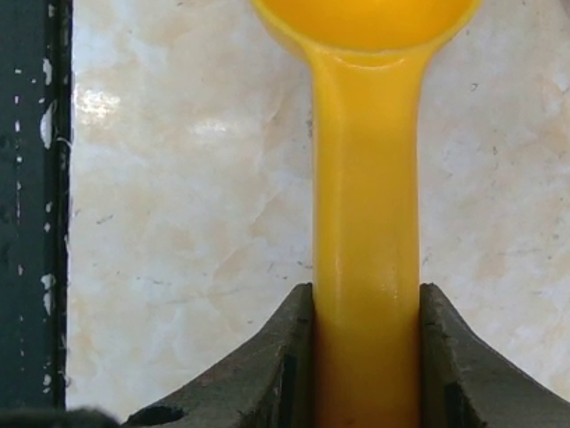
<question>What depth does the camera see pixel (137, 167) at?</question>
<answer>Approximately 216 mm.</answer>
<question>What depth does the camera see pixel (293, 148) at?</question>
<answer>Approximately 218 mm.</answer>
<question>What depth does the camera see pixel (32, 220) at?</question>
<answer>Approximately 219 mm.</answer>
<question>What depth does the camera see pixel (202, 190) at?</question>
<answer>Approximately 222 mm.</answer>
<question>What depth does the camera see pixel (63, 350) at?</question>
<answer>Approximately 248 mm.</answer>
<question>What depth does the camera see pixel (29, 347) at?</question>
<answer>Approximately 243 mm.</answer>
